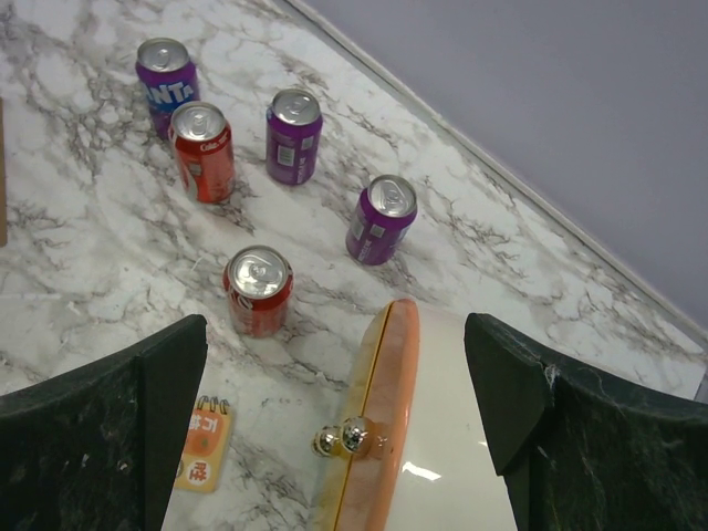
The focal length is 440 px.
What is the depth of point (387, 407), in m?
0.252
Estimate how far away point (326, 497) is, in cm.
33.9
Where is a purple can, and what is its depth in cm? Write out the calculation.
Pixel: (387, 209)
Endpoints: (356, 207), (405, 232)
Size in the image = sqrt((405 - 356)^2 + (232 - 207)^2) = 55 px
Real size: about 6.0 cm
Distance = focal length * real size / size in the image = 440 * 6.0 / 55 = 48.0 cm
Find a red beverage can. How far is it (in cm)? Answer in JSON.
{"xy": [200, 129], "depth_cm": 44.9}
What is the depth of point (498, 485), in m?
0.222
